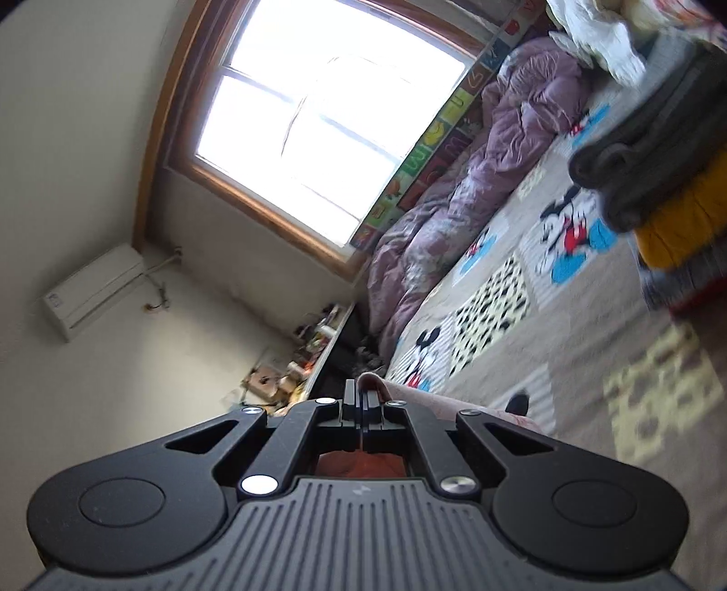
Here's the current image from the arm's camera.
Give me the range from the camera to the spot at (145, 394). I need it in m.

1.691 meters

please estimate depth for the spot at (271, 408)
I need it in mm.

1936 millimeters

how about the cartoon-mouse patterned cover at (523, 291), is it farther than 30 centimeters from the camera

yes

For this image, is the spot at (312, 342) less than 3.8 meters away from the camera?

yes

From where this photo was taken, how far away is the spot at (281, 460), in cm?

6.4 centimeters

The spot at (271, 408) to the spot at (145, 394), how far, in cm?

79.3 centimeters

